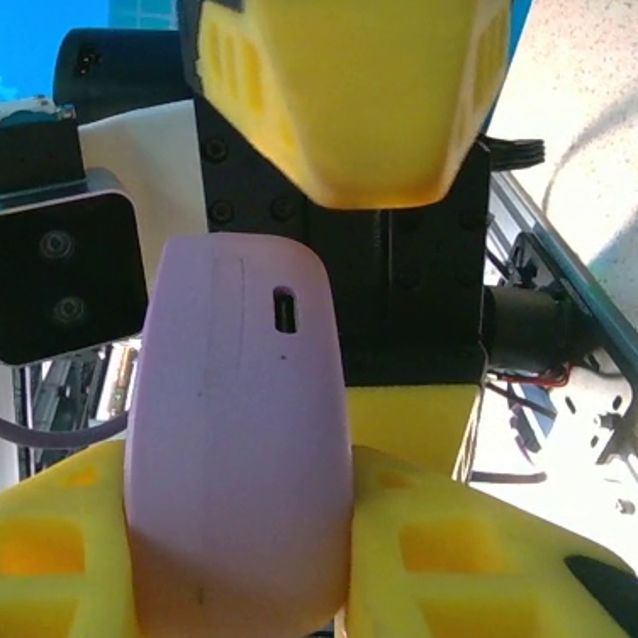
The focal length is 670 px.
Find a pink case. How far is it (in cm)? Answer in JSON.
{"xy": [238, 494], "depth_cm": 7.0}
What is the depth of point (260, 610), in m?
0.071
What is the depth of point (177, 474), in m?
0.071
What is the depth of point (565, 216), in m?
0.515
